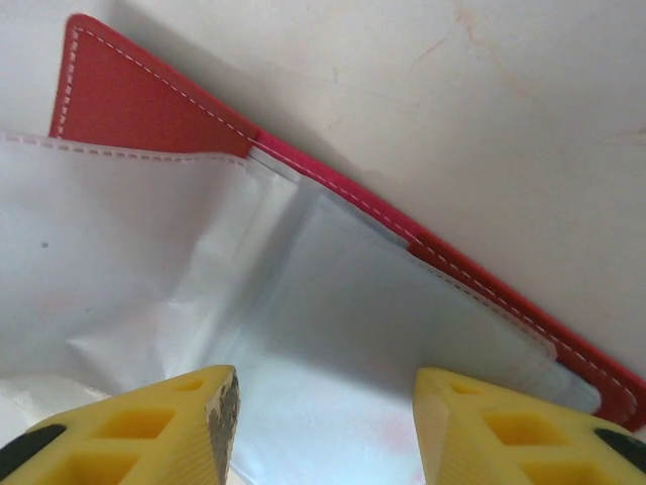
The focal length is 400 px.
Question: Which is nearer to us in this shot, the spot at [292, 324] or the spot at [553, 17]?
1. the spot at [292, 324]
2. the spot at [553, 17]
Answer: 2.

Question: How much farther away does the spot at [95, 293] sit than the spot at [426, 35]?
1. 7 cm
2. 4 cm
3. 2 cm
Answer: 2.

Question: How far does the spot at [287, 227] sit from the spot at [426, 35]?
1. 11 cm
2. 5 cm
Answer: 2.

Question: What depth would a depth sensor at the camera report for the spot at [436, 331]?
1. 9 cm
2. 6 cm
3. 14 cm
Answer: 1.

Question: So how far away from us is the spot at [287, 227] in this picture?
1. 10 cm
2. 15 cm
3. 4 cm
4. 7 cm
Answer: 1.

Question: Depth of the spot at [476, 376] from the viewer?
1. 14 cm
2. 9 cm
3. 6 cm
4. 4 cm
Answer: 2.

